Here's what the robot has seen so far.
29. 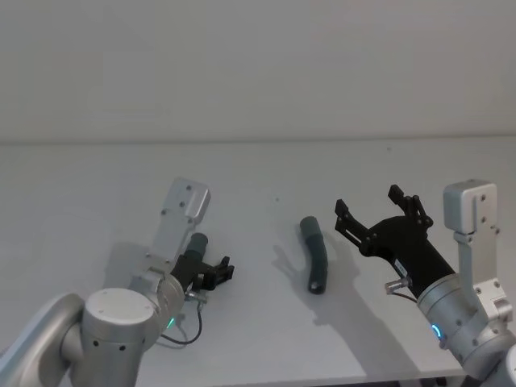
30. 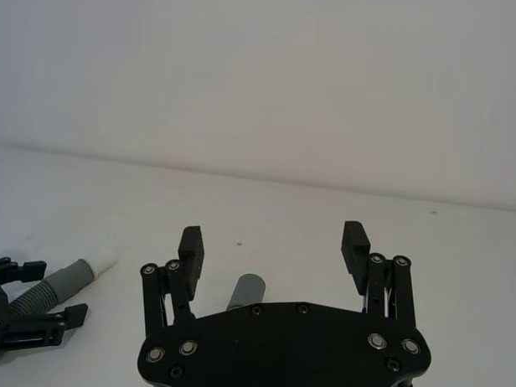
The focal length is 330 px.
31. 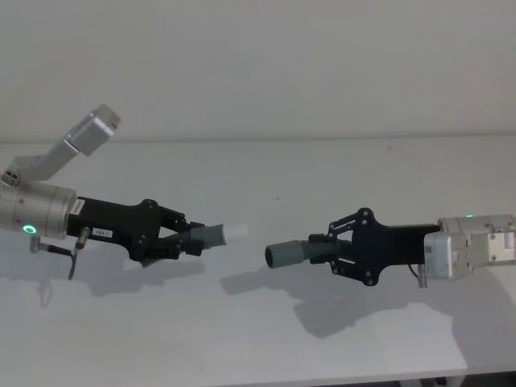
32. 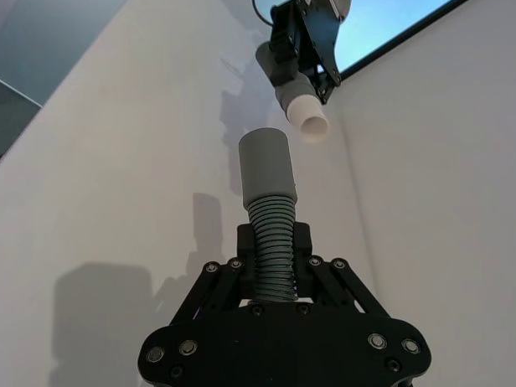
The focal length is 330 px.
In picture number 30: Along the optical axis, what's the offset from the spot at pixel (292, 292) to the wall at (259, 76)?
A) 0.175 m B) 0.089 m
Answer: B)
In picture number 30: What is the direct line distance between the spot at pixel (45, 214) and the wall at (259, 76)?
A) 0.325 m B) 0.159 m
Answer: A)
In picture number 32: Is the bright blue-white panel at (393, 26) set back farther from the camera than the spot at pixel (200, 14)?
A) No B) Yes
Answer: B)
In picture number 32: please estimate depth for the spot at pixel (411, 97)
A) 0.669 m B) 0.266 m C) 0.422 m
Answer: A)
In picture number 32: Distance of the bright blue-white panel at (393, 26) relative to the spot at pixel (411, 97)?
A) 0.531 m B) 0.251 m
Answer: B)
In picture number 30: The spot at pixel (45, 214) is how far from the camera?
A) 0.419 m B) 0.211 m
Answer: A)
